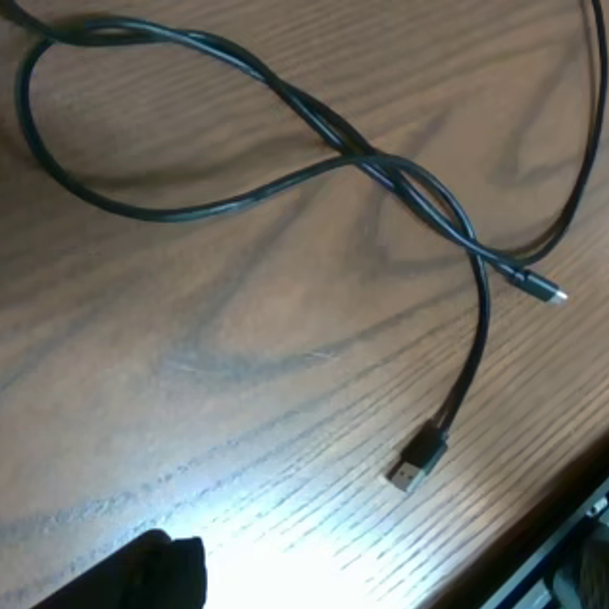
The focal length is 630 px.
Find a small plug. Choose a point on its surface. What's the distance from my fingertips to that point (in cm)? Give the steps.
Where the fingertips would meet: pixel (390, 567), depth: about 9.5 cm
Small plug: pixel (423, 450), depth: about 30.4 cm
Forward = object depth - fingertip depth = 30.4 - 9.5 = 20.9 cm
Right of the fingertips: about 1.4 cm
Down from the fingertips: about 1.7 cm
Total distance = sqrt(forward^2 + right^2 + down^2) = sqrt(20.9^2 + 1.4^2 + 1.7^2) = 21.0 cm
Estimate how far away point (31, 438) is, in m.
0.234
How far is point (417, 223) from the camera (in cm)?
31.2
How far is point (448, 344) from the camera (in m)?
0.317
